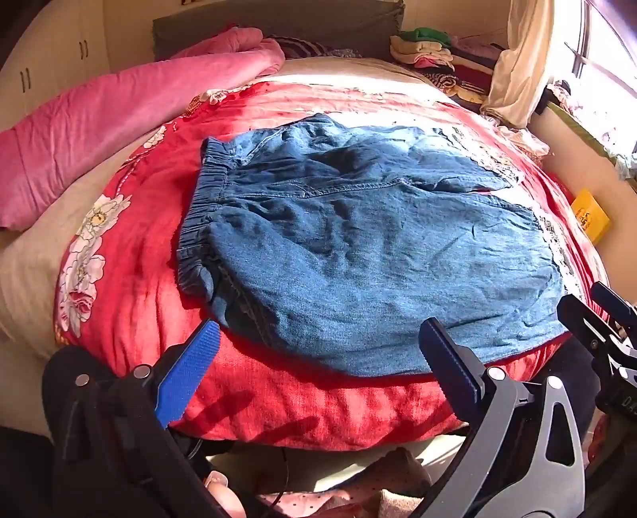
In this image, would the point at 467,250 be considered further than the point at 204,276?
Yes

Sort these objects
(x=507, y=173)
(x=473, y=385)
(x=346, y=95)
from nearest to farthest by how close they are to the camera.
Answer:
(x=473, y=385) → (x=507, y=173) → (x=346, y=95)

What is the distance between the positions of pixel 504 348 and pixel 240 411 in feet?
0.76

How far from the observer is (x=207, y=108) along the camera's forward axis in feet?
1.55

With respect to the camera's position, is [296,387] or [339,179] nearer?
[296,387]

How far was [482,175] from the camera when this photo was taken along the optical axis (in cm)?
30.6

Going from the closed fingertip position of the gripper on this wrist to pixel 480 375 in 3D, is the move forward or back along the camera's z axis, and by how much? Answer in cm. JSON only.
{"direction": "back", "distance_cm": 6.7}

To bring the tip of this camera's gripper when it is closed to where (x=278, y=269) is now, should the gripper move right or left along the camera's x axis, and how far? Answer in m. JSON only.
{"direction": "left", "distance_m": 0.029}

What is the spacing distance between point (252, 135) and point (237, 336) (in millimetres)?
276

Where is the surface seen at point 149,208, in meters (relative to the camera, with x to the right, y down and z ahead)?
(-0.207, -0.056, 0.247)

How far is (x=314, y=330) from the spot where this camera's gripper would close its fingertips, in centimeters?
2.9

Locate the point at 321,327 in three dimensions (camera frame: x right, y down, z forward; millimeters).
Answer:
(2, 48, 157)

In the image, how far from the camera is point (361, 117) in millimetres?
420

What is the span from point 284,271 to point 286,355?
0.204ft

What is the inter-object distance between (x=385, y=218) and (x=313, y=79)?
28.88 inches

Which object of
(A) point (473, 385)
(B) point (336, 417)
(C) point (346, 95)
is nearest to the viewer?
(A) point (473, 385)

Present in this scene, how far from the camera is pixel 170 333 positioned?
0.17 m

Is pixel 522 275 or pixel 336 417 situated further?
pixel 522 275

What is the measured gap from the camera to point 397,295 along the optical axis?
186 mm

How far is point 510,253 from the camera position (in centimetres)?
21.9

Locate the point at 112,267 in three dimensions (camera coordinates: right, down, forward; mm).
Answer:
(-216, 14, 192)

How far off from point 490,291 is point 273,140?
313 mm

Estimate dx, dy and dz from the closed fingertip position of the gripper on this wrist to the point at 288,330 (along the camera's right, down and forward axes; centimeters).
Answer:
(-1.9, 1.5, 2.4)

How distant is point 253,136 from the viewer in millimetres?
318

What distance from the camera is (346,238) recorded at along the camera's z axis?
8.52 inches

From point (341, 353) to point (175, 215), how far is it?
8.74 inches

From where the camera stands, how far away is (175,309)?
0.18 meters
